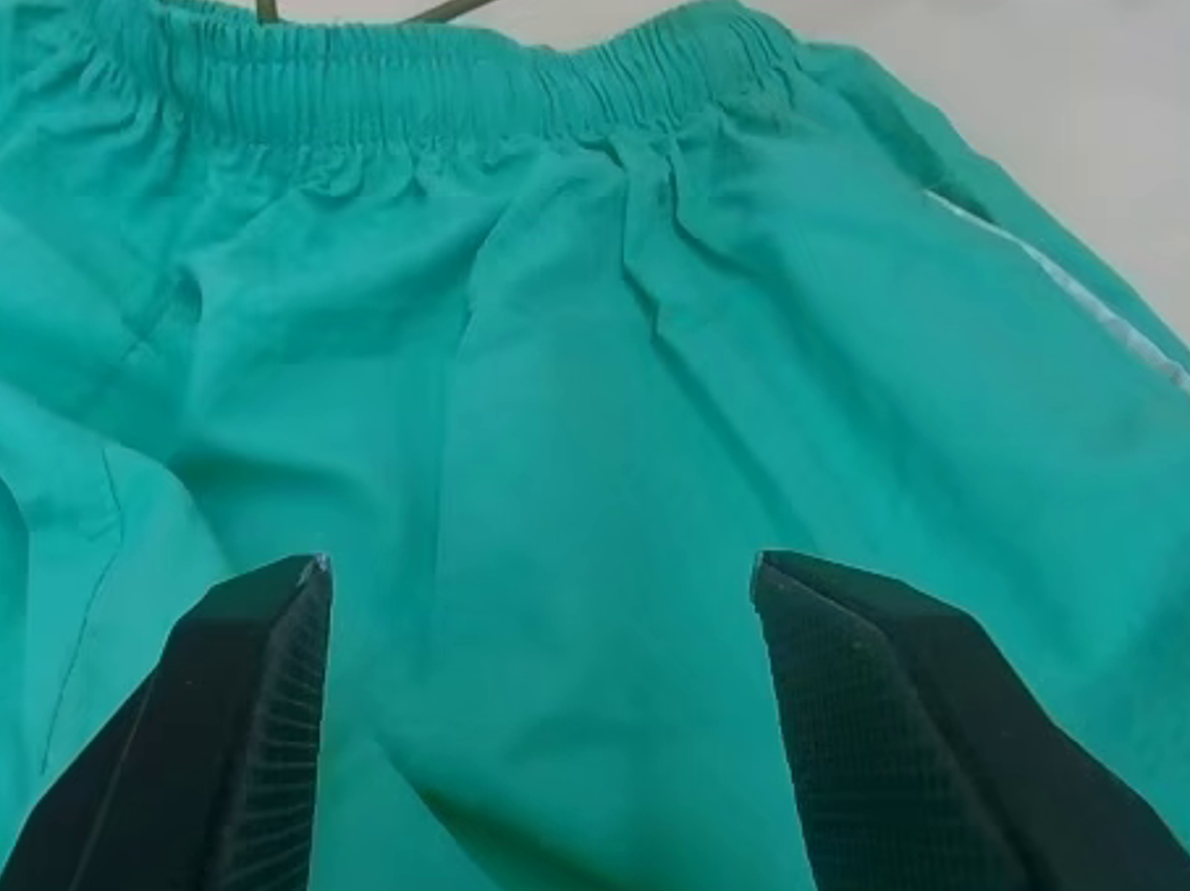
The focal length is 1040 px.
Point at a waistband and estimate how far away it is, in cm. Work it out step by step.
Pixel: (242, 82)
Endpoints: (90, 33), (753, 96)
Span in the image = √((753 − 90)² + (96 − 33)²) = 666 px
Actual span ≈ 14.8 cm
Depth = focal length × actual span ÷ span in the image = 1040 × 14.8 ÷ 666 = 23.1 cm
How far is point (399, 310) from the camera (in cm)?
21.1
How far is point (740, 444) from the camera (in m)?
0.19
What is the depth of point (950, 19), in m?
0.28
